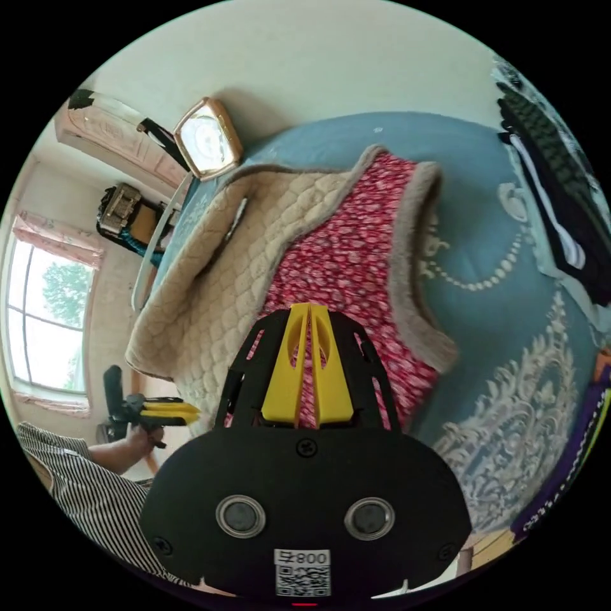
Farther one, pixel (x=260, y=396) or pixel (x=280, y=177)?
Farther: pixel (x=280, y=177)
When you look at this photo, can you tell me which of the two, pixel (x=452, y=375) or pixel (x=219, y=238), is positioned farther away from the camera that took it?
Pixel (x=219, y=238) is further away.
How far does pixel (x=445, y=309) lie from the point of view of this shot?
The camera is 20.7 cm from pixel (x=445, y=309).
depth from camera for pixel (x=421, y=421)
Pixel (x=421, y=421) sits about 19.0 cm away.
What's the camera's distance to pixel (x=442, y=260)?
Somewhere near 21.7 cm.
